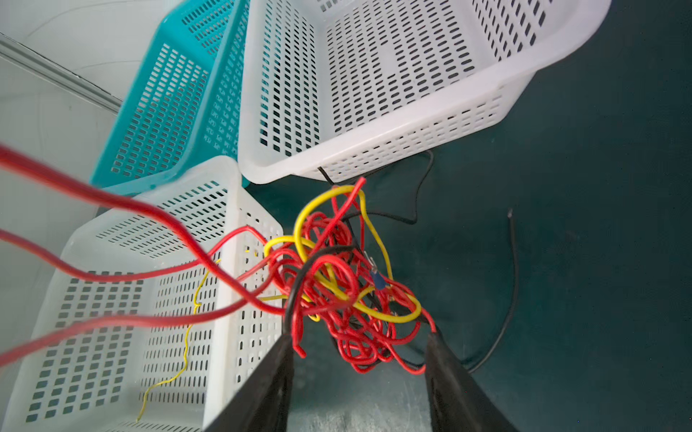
If I'm looking through this camera, how far away is the spot at pixel [483, 44]? Reply in plain English.

About 24.6 cm.

I'm checking: the spot at pixel [160, 342] further than 20 cm from the camera? Reply YES or NO.

YES

Please identify which of the spot at pixel [370, 95] and the spot at pixel [81, 71] is nearest the camera. Reply in plain English.

The spot at pixel [370, 95].

Compute the depth of the spot at pixel [465, 304] in camera coordinates. Reply in plain English.

The camera is 19.8 cm from the spot at pixel [465, 304].

The spot at pixel [497, 304] vs the spot at pixel [141, 52]: is the first one farther from the camera? Reply YES or NO.

NO

